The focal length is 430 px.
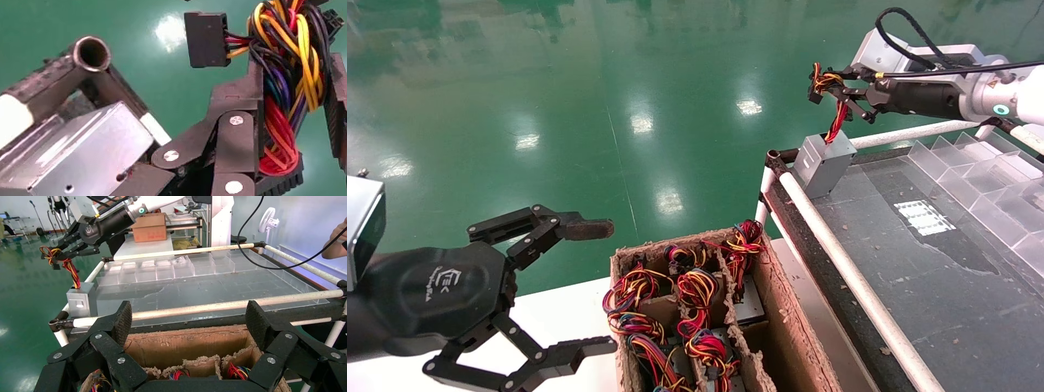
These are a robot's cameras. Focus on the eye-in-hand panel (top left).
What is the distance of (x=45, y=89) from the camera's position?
0.343 m

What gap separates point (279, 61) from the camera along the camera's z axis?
138 mm

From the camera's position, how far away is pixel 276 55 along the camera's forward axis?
0.451ft

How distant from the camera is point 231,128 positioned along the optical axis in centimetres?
10.8
